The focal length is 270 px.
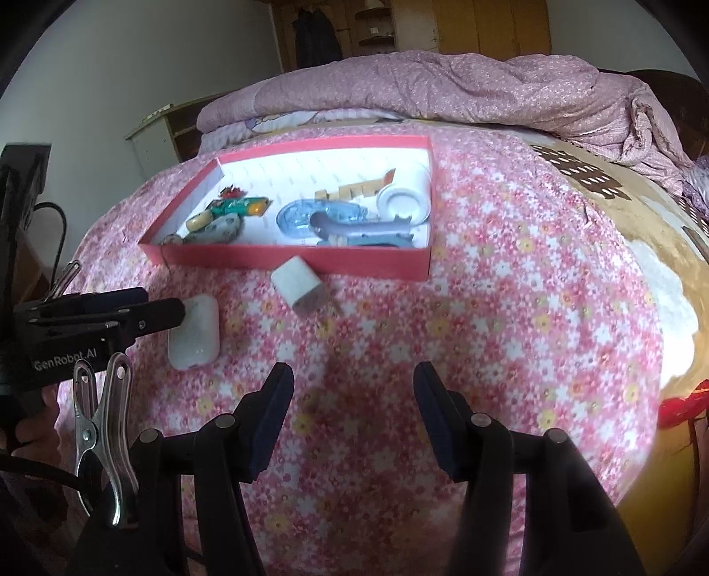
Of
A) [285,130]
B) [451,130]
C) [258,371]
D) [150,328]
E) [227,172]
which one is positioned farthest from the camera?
[285,130]

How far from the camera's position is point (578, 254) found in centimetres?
14.6

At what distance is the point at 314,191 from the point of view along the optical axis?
0.254m

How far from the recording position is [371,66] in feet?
1.946

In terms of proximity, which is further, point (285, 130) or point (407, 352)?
point (285, 130)

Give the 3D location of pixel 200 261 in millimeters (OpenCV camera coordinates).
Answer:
(-134, -32, 208)

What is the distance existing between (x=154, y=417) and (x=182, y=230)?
20.8cm

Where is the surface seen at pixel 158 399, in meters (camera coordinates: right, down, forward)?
(-0.144, 0.074, 0.150)

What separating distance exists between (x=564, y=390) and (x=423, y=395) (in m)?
0.100

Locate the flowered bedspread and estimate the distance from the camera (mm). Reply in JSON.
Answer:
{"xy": [510, 310], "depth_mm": 152}

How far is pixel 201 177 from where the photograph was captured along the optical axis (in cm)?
28.5

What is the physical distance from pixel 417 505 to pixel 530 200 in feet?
0.783

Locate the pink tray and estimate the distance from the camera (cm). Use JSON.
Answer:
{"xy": [310, 262], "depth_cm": 17.9}

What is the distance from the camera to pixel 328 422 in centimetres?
13.5

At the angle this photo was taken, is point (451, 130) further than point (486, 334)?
Yes

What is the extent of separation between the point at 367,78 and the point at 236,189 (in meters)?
0.612

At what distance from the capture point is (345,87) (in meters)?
0.596

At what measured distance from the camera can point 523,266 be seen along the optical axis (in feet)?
0.537

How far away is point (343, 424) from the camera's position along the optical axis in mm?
134
